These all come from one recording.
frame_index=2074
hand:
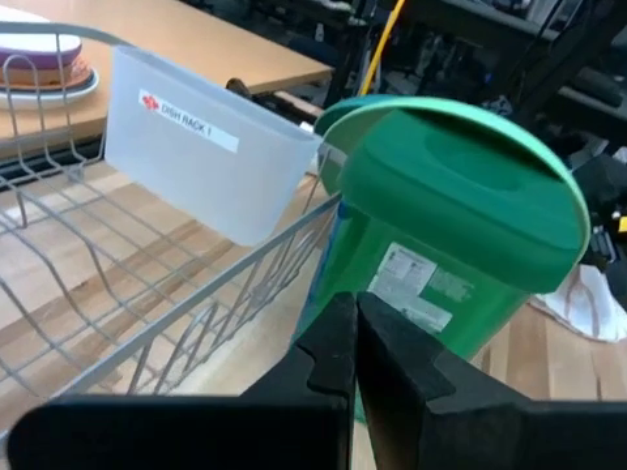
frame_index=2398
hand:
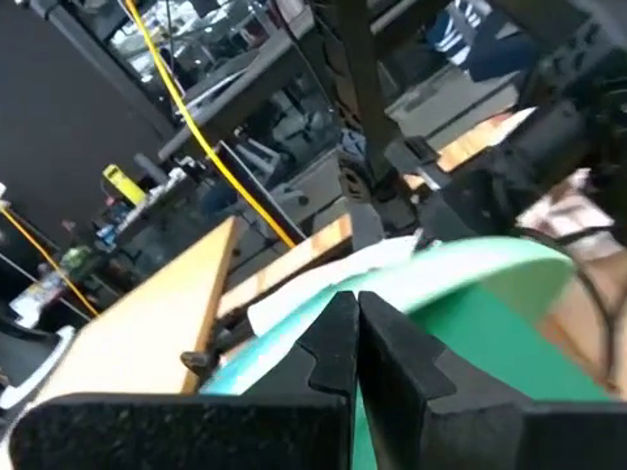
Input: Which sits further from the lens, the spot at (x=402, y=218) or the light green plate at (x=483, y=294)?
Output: the spot at (x=402, y=218)
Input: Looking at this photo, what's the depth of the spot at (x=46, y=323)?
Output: roughly 2.617 m
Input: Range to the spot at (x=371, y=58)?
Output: roughly 0.389 m
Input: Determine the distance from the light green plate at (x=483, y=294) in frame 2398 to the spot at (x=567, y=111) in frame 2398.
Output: roughly 0.178 m
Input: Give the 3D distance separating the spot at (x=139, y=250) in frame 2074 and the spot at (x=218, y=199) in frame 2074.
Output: roughly 0.107 m
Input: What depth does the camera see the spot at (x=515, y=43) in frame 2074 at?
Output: roughly 0.930 m
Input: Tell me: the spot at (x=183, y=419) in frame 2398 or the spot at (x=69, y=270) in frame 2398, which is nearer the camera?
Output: the spot at (x=183, y=419) in frame 2398
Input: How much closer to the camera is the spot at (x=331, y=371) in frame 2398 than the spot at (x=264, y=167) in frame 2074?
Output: 0.274 m
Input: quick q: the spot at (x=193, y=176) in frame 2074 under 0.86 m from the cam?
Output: yes
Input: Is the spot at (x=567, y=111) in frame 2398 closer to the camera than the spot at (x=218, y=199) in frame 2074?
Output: yes
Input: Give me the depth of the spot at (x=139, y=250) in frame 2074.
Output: roughly 0.407 m
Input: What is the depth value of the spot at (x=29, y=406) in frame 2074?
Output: roughly 0.258 m
